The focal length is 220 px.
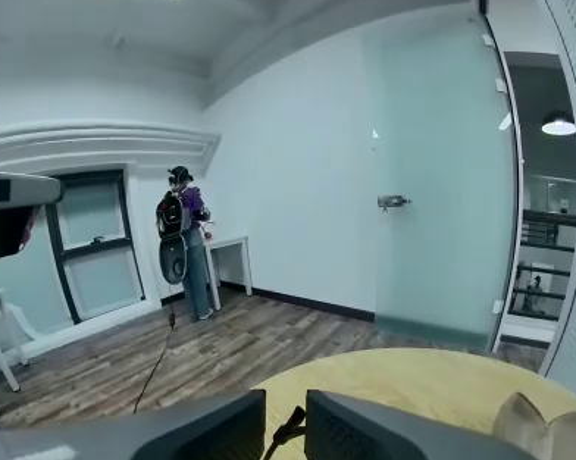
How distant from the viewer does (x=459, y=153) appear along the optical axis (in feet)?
3.984

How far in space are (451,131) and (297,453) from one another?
172.2 cm

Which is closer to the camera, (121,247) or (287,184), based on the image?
(287,184)

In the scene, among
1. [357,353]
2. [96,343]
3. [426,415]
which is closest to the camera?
[426,415]

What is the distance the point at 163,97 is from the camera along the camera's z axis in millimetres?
2581

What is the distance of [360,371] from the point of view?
29.5 cm

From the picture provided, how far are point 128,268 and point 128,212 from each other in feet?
2.378

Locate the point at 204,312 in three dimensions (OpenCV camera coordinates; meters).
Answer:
(-0.869, 0.825, 2.101)

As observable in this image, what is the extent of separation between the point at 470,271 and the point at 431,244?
320 millimetres

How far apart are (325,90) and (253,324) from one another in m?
2.143

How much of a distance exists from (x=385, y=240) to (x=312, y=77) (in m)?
1.524

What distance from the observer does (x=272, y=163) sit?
2.266 metres

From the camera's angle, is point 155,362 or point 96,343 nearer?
point 155,362

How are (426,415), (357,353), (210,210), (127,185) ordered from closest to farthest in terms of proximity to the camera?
(426,415) → (357,353) → (127,185) → (210,210)

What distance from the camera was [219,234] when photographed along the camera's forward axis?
118.16 inches

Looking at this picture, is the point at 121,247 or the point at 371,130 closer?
the point at 371,130

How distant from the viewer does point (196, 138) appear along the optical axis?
2.651 metres

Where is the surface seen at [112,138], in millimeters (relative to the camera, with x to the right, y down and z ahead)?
(-1814, -1054, 1997)

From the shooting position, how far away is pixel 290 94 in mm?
2022

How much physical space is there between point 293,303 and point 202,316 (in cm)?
98.5

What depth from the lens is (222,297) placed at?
268.2cm

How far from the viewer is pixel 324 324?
1.811 meters

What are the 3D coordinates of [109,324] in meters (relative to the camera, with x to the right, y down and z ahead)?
(-2.070, 0.971, 1.975)
